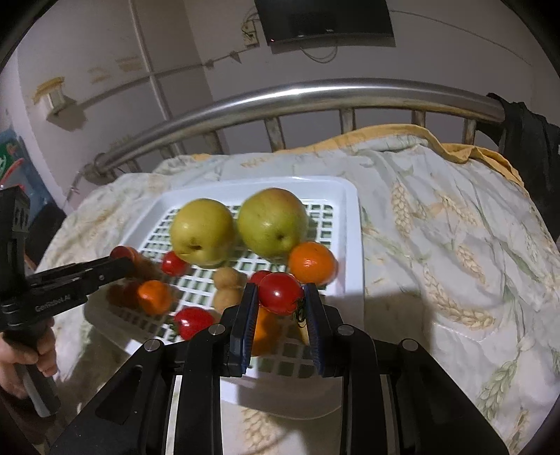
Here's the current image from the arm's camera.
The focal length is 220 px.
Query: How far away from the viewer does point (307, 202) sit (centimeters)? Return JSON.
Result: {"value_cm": 26.9}
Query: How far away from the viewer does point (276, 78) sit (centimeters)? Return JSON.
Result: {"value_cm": 111.4}
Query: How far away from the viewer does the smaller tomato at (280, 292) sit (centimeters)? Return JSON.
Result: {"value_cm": 11.3}
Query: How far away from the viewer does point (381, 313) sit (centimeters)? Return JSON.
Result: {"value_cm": 15.9}
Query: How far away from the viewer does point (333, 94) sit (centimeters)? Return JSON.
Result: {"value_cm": 30.2}
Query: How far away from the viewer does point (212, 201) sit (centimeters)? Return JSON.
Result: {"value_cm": 20.1}
